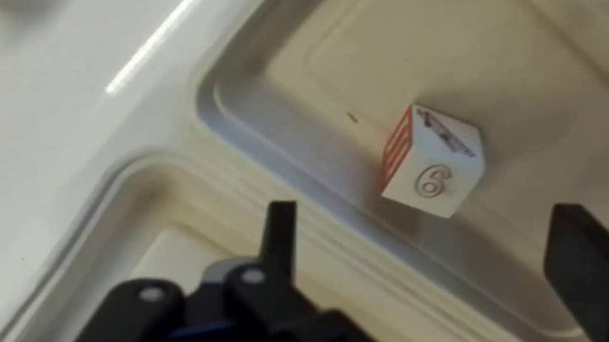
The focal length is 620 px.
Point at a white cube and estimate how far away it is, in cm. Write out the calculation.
Location: (433, 161)
Edge pixels: (417, 208), (451, 117)
Apparent size = √((451 − 417)² + (208 − 117)²) = 97 px
True size ≈ 4.0 cm
Distance = focal length × true size ÷ apparent size = 620 × 4.0 ÷ 97 = 25.6 cm
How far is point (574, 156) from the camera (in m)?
0.266
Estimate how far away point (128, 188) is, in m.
0.246
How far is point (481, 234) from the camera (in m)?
0.298
